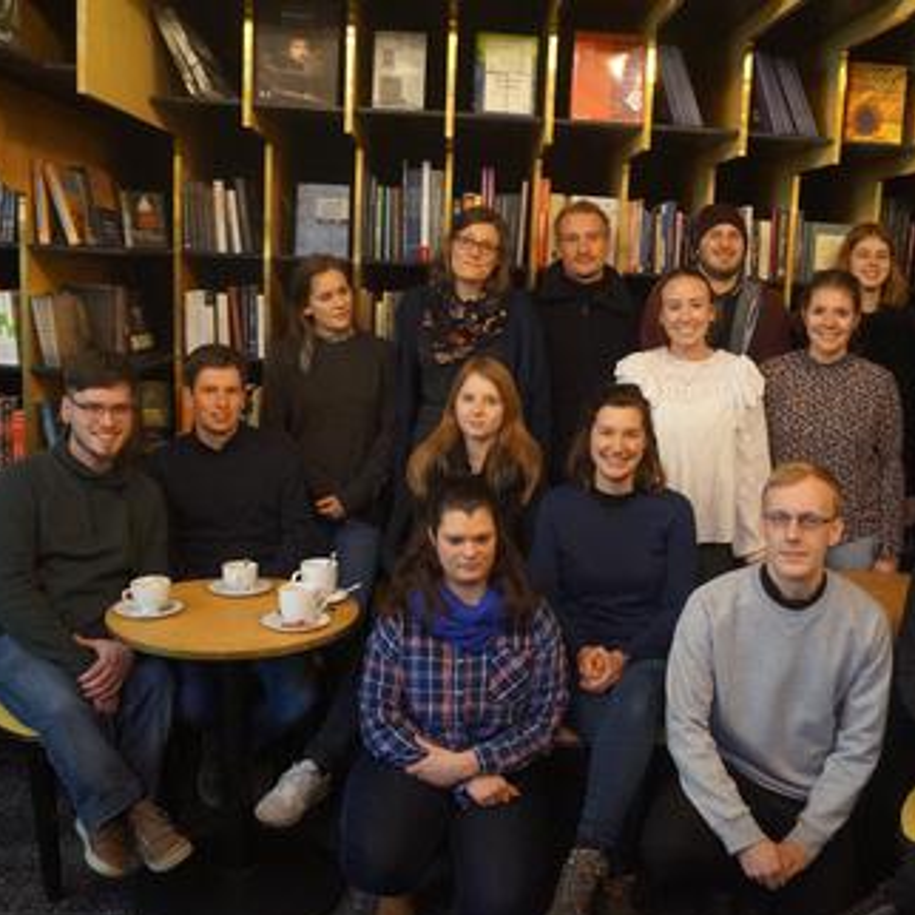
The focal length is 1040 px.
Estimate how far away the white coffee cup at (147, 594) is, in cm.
223.4
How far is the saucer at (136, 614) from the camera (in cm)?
226.1
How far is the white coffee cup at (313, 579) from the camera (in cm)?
233.6
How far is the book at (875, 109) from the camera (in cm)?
338.7
